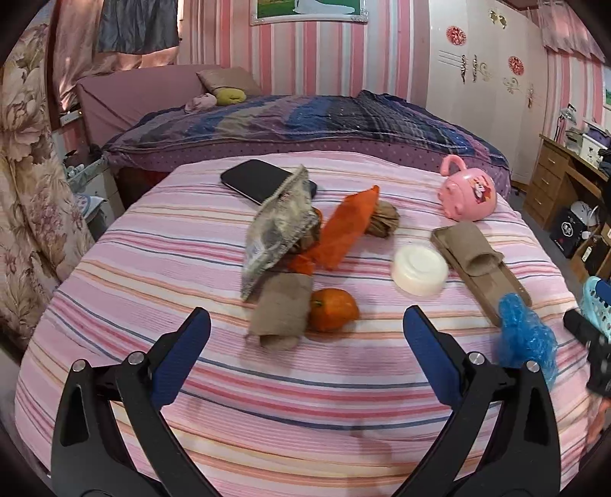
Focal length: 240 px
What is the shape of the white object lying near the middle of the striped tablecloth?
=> The white object is round.
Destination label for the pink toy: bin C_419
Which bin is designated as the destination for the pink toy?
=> Bin C_419
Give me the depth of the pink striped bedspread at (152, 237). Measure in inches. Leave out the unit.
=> 10.1
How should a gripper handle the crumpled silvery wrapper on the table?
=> Pinch it gently by an edge
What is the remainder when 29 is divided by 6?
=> The remainder is 5
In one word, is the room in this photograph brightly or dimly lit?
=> Brightly
